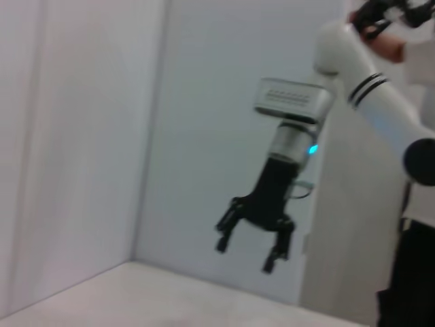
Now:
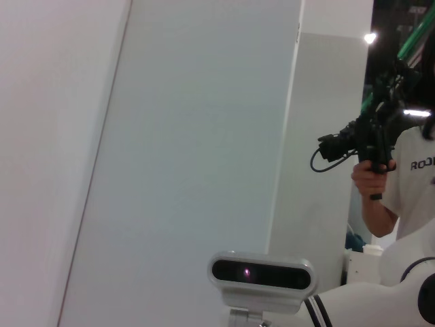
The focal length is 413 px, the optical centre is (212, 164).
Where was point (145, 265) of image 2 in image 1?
[206, 172]
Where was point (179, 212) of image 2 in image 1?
[236, 125]
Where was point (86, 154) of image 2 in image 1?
[150, 72]
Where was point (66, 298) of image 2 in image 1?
[141, 198]
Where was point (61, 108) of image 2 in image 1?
[125, 28]
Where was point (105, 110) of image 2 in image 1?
[166, 27]
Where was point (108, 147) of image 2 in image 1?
[170, 64]
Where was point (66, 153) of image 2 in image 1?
[132, 71]
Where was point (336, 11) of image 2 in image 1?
out of view
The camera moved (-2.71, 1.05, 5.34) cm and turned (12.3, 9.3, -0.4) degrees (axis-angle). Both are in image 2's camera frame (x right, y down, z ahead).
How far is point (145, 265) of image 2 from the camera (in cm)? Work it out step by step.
Match in image 1: (206, 172)
Lens distortion: small
Without the rotation = (206, 172) rotated by (-12.3, -9.3, 0.4) degrees = (136, 263)
Shift in x = 136 - 145 = -9 px, too small to triangulate
Depth ≈ 83.1 cm
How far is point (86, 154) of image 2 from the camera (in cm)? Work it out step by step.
Match in image 1: (150, 72)
Lens distortion: small
Without the rotation = (150, 72) rotated by (-12.3, -9.3, 0.4) degrees = (82, 160)
Shift in y = 160 - 154 = 6 px, too small to triangulate
Depth ≈ 83.7 cm
